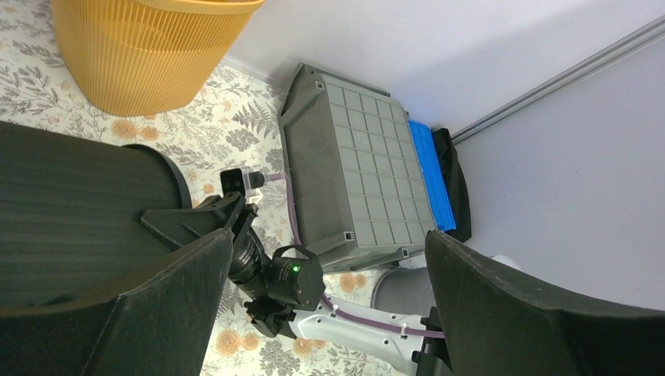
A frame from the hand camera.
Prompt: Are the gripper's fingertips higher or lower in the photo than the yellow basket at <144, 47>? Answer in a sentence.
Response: In the photo, the gripper's fingertips appear lower than the yellow basket at <144, 47>.

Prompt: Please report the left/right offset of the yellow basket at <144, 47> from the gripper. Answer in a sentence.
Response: The lateral move that lines the hand up with the yellow basket at <144, 47> is 246 mm left.

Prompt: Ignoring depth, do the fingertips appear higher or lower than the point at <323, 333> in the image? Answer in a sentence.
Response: In the image, the fingertips appear higher than the point at <323, 333>.

